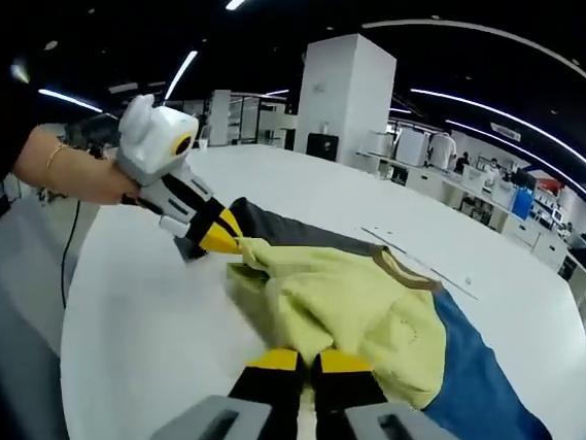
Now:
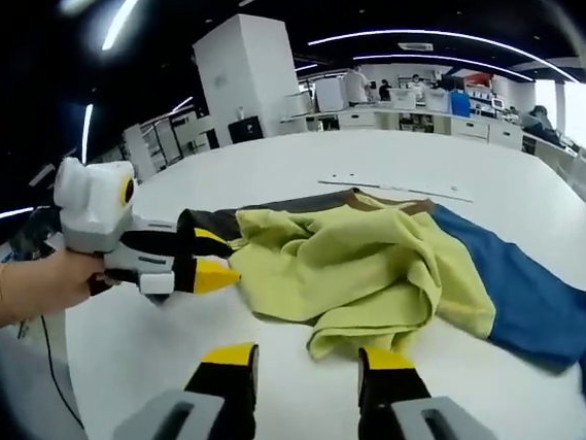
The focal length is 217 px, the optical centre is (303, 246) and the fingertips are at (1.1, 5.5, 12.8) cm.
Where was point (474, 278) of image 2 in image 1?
[438, 360]
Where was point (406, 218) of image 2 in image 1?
[411, 289]
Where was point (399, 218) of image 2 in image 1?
[405, 287]
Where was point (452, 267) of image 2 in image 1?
[425, 342]
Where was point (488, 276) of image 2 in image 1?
[452, 364]
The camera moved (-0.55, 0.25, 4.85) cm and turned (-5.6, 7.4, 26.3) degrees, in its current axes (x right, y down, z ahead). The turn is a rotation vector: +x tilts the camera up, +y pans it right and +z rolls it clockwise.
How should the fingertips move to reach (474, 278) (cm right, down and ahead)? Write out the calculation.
Same point in image 1: (438, 360)
Lens distortion: noticeable, but triangulation still works here
With the camera's turn undone = (438, 360) rotated by (5.6, -7.4, -26.3) degrees = (427, 270)
Disparity in x = 427 - 474 = -47 px
Pixels from centre = 427 - 303 = 124 px
Depth = (focal length * move right - pixels from centre * move ahead) / disparity = (217 * (-0.55) - 124 * 4.85) / (-47) = (-119.35 - 601.4) / (-47) = -720.75 / (-47) = 15.3 cm
Right of the camera: about 15.7 cm
Down from the camera: about 3.0 cm
From the fingertips = (right, down, depth) - fingertips = (15.7, 3.0, 15.3) - (1.1, 5.5, 12.8) = (14.6, -2.5, 2.5) cm
If I closed now, would that point be between the fingertips? no
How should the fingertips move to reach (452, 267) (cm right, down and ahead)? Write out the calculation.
Same point in image 1: (425, 342)
Lens distortion: too large to triangulate
Depth: about 17.1 cm
Right of the camera: about 14.2 cm
Down from the camera: about 2.0 cm
From the fingertips = (right, down, depth) - fingertips = (14.2, 2.0, 17.1) - (1.1, 5.5, 12.8) = (13.1, -3.5, 4.3) cm
If I closed now, would that point be between the fingertips? no
